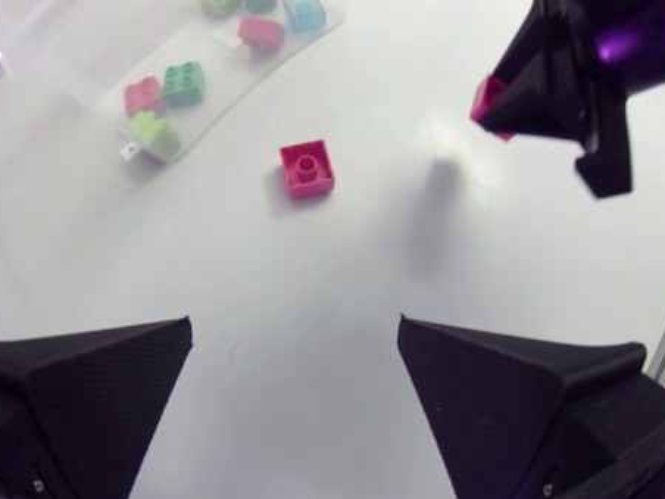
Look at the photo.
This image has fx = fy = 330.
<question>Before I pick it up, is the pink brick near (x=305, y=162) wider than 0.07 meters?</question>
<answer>no</answer>
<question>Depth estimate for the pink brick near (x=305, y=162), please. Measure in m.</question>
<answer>0.223</answer>
